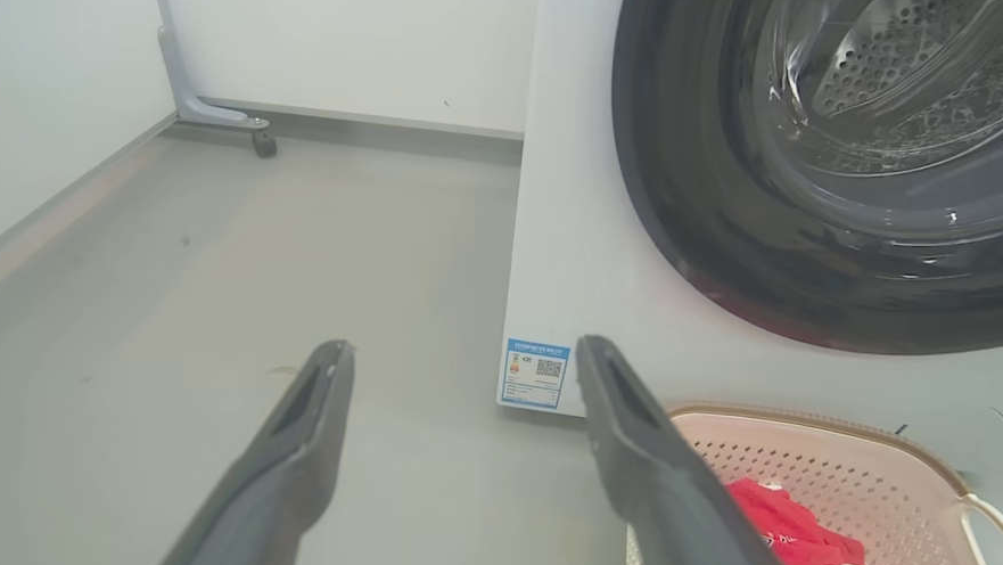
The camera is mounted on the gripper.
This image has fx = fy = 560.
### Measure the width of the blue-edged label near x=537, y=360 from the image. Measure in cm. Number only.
7.0

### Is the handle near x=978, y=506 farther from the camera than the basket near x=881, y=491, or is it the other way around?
basket

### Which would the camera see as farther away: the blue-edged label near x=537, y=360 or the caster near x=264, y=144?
caster

